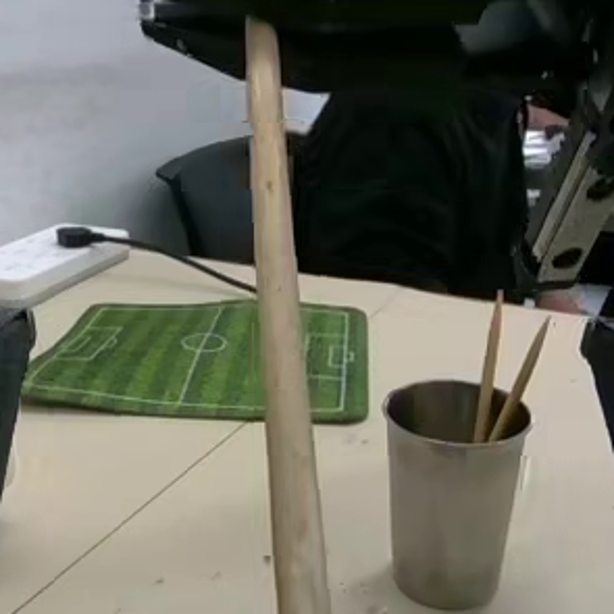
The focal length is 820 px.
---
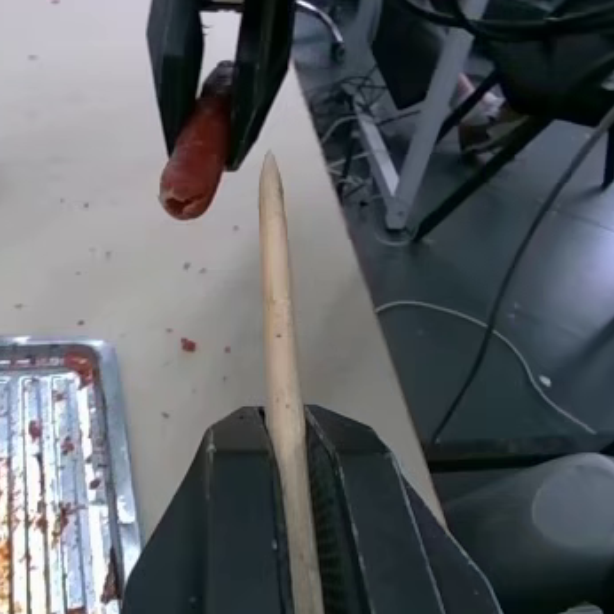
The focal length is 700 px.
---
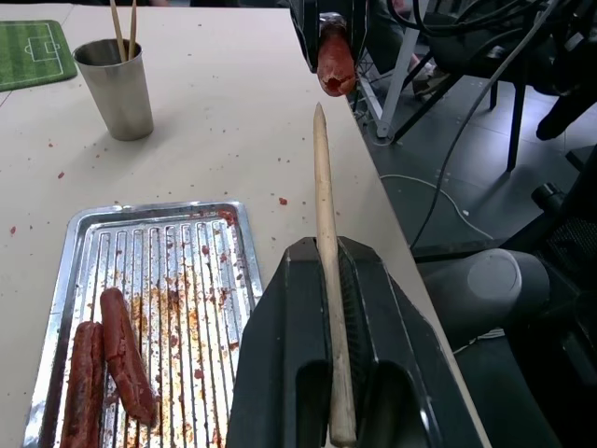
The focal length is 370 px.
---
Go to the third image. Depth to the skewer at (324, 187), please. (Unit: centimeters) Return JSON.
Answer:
{"result_cm": 11.1}
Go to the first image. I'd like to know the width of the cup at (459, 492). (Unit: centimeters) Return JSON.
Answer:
{"result_cm": 5.3}
